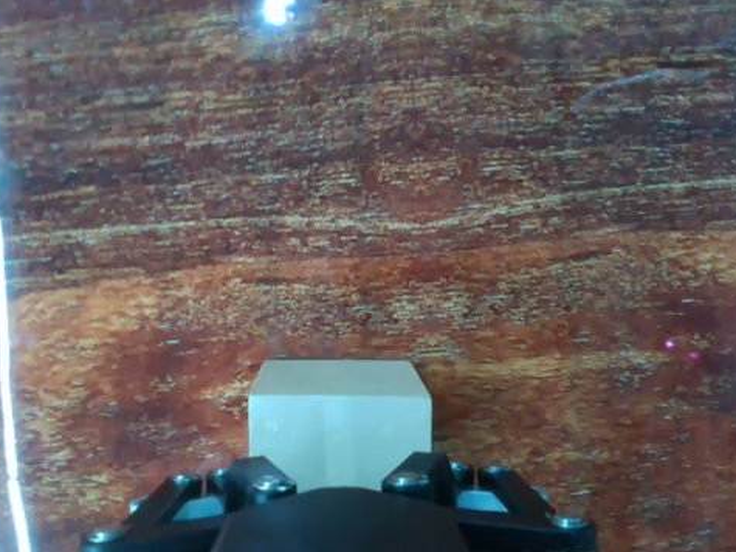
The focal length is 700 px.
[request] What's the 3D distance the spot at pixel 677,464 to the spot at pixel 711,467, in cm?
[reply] 1.4 cm
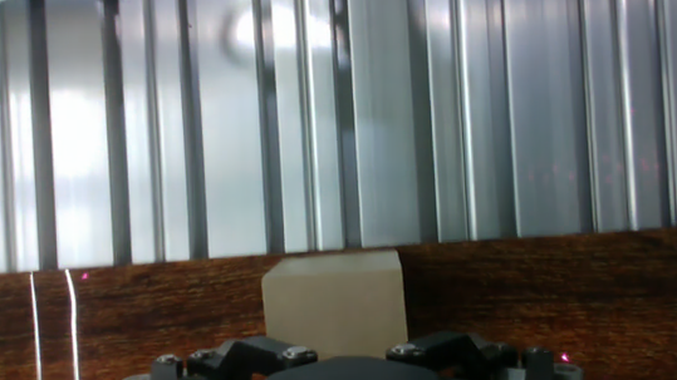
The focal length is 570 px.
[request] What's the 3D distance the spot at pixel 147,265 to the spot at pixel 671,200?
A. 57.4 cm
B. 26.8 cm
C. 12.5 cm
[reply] B. 26.8 cm
